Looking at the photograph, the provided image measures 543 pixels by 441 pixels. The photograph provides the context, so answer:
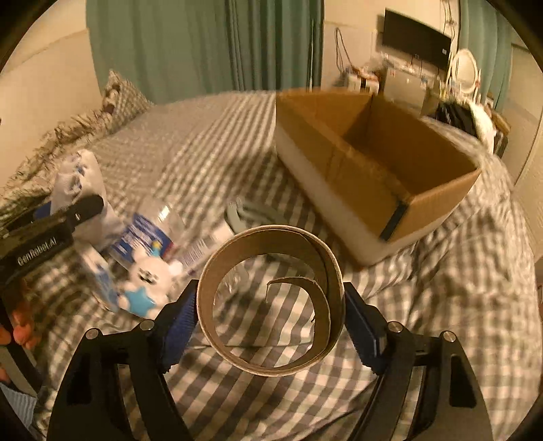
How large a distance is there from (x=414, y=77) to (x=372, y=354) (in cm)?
196.7

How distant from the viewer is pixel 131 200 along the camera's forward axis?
0.289 metres

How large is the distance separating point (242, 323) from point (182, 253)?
0.105 metres

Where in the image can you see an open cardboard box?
(370, 163)

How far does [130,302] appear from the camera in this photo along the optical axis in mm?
146

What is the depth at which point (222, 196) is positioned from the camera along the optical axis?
274 mm

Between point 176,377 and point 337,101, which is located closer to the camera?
point 176,377

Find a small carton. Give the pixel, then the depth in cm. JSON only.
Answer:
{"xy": [102, 282], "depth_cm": 15.2}

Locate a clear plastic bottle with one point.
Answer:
(163,231)

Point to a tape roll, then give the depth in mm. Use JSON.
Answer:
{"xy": [272, 299], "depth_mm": 178}

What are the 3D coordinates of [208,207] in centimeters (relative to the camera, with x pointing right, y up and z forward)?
(-8.3, 2.6, 26.4)

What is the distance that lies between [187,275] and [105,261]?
9.1 centimetres

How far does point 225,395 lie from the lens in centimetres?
11.2

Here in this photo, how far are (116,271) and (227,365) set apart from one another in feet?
0.607

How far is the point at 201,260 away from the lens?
7.90 inches

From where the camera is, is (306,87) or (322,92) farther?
(306,87)

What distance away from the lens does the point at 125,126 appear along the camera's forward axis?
1.634 ft

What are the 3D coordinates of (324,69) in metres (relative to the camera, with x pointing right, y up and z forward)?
(0.499, 1.517, 1.531)

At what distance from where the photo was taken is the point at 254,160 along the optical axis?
31.5cm

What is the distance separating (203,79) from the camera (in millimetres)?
1275
